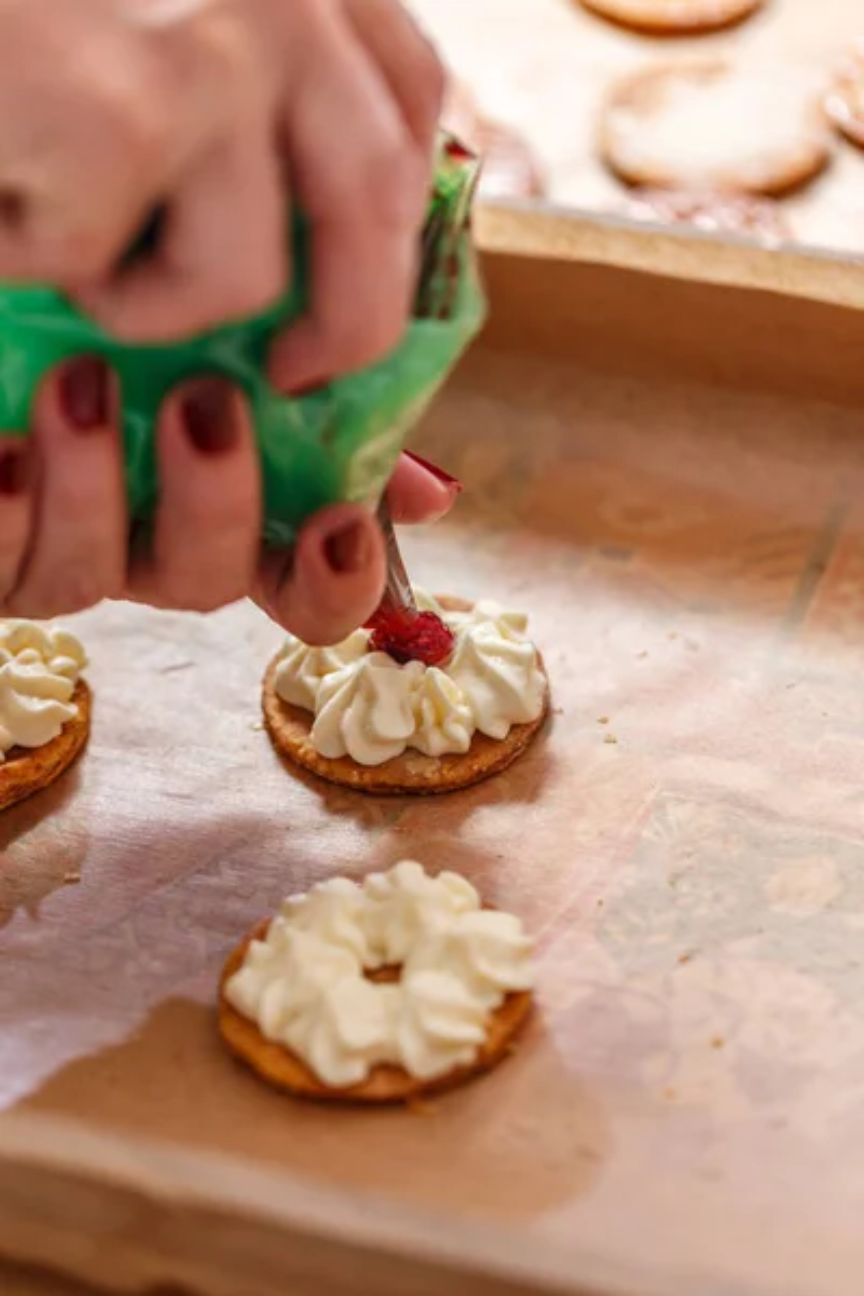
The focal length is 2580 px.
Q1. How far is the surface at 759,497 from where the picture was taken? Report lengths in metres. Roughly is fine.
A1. 0.64 m.

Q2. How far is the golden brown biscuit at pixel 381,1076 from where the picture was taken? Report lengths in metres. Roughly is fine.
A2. 0.49 m.

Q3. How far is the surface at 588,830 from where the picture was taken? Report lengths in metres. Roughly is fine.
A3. 0.55 m.

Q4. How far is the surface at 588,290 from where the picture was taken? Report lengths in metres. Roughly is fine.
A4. 0.65 m.

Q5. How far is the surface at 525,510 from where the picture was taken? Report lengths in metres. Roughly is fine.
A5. 0.65 m.

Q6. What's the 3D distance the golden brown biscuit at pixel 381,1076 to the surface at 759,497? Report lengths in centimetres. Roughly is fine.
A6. 22 cm.

